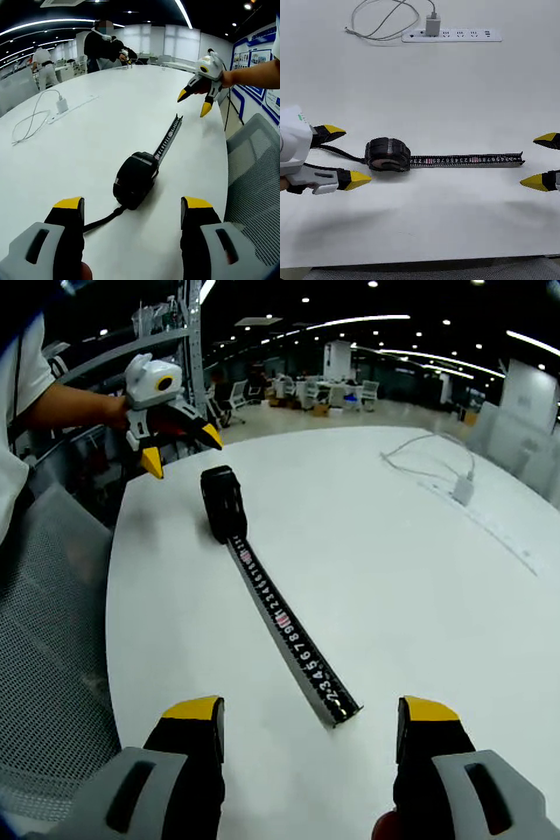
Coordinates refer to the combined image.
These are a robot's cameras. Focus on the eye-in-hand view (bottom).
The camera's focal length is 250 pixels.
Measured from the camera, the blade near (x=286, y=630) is 20.9 cm away.
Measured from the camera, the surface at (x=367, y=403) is 378.9 cm away.
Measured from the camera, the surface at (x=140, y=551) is 32.2 cm away.
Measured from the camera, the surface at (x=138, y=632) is 22.6 cm away.
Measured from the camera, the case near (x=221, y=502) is 28.6 cm away.
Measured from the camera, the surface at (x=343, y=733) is 15.0 cm away.
